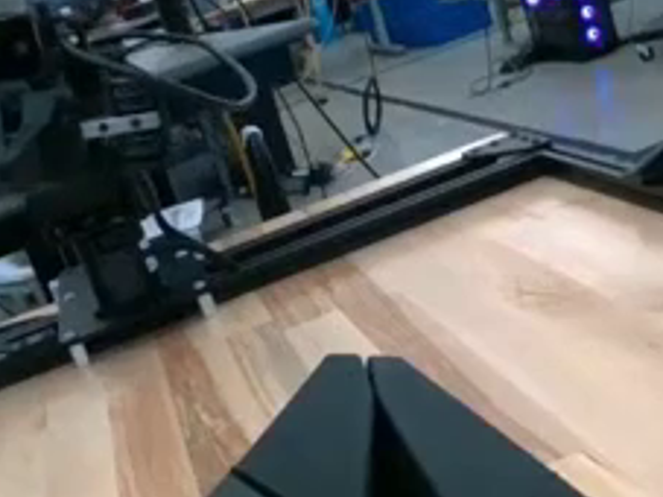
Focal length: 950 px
Of point (407, 45) and point (451, 328), the more distant from the viewpoint is point (407, 45).
Point (305, 428) has a depth from the camera of 3.3 inches.
For point (521, 153) versus point (24, 495), the deeper object is point (521, 153).
Between point (45, 42) and point (404, 387), the one that comes first in depth is point (404, 387).
distance from point (24, 495) to point (305, 428) is roughly 20.6 inches
